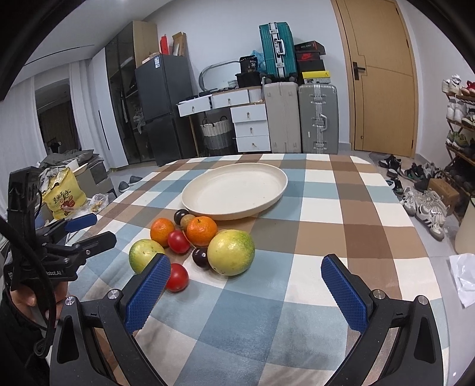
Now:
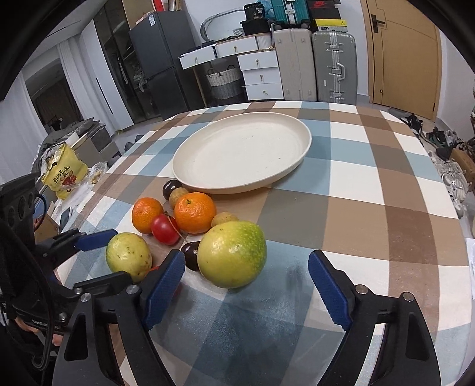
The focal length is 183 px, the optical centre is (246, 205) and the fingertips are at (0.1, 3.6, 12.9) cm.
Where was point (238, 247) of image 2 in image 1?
[236, 241]
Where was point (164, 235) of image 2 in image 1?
[178, 245]
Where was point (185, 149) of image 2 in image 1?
[192, 187]
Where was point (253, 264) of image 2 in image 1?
[246, 252]
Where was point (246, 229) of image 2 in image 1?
[242, 232]
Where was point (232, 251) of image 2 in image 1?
[232, 244]
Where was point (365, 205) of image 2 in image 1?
[327, 224]
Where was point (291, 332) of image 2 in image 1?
[275, 306]
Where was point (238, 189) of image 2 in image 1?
[233, 216]
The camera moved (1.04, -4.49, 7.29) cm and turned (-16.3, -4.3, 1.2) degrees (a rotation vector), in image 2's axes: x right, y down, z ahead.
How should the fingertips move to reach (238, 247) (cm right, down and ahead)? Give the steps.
Same point in image 1: (236, 241)
Lens distortion: small
Without the rotation = (236, 241) rotated by (16.3, 4.3, -1.2) degrees = (250, 188)
Shift in y = 188 - 247 = -59 px
Pixels from centre = 188 - 205 = -17 px
Depth = (focal length * move down - pixels from centre * move ahead) / shift = (183 * (-4.49) - (-17) * 7.29) / (-59) = (-821.67 - (-123.93)) / (-59) = -697.74 / (-59) = 11.8 cm
Right of the camera = (x - centre x) * depth / focal length = (238 - 246) * 11.8 / 183 = -0.5 cm
Down from the camera = (y - centre y) * depth / focal length = (247 - 205) * 11.8 / 183 = 2.7 cm
Offset = (right, down, depth) - fingertips = (-0.5, 2.7, 11.8) - (0.1, 3.6, 12.9) = (-0.6, -0.9, -1.1) cm
Between the fingers? maybe
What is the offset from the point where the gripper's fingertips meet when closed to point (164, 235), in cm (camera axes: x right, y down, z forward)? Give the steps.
Same point in image 1: (178, 245)
Lens distortion: small
Without the rotation = (178, 245) rotated by (16.3, 4.3, -1.2) degrees = (195, 193)
Shift in y = 193 - 235 = -42 px
Pixels from centre = 193 - 205 = -12 px
Depth = (focal length * move down - pixels from centre * move ahead) / shift = (183 * (-4.49) - (-12) * 7.29) / (-42) = (-821.67 - (-87.48)) / (-42) = -734.19 / (-42) = 17.5 cm
Right of the camera ~ -8.5 cm
Down from the camera ~ 3.1 cm
Offset = (right, down, depth) - fingertips = (-8.5, 3.1, 17.5) - (0.1, 3.6, 12.9) = (-8.6, -0.5, 4.6) cm
Between the fingers? no
